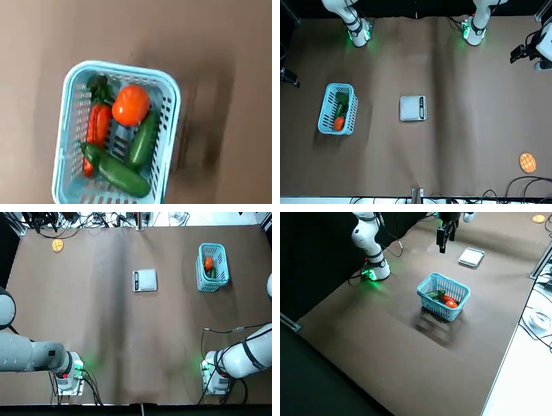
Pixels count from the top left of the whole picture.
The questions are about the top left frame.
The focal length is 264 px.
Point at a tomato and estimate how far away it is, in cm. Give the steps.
Position in the image: (131, 105)
Opposite edges: (122, 124), (141, 86)
Size in pixels = √((141 − 122)² + (124 − 86)²) = 42 px
Real size ≈ 8.7 cm
Distance from the camera = focal length × real size ÷ size in pixels = 264 × 8.7 ÷ 42 = 54.7 cm
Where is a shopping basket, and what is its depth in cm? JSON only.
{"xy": [116, 143], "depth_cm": 60.4}
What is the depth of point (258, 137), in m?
0.609
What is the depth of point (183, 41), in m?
0.577
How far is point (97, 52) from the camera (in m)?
0.578
